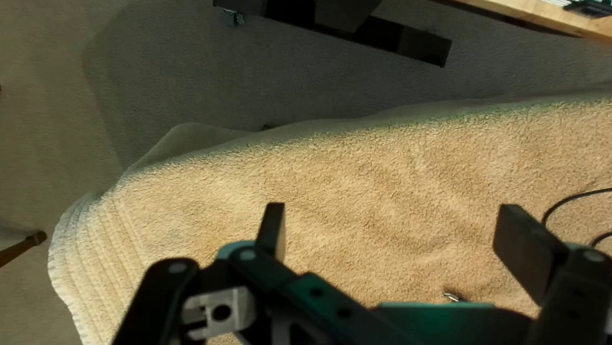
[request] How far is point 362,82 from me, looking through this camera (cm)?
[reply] 110.1 cm
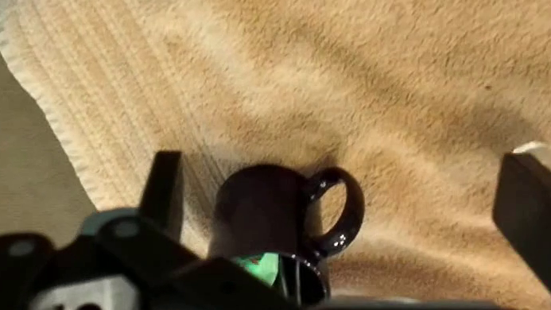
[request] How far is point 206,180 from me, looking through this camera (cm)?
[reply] 44.9 cm
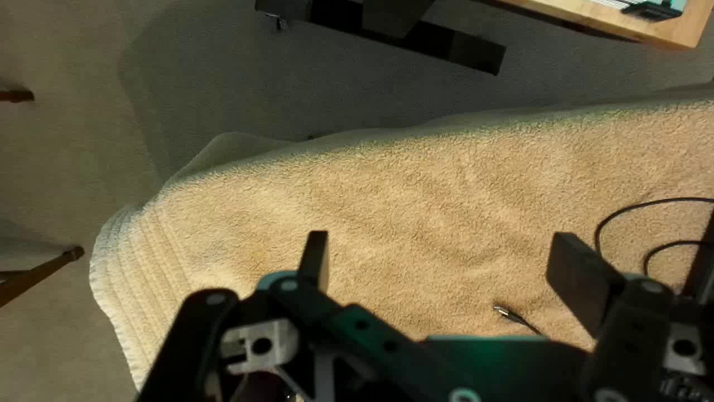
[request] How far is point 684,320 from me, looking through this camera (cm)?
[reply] 11.0 cm
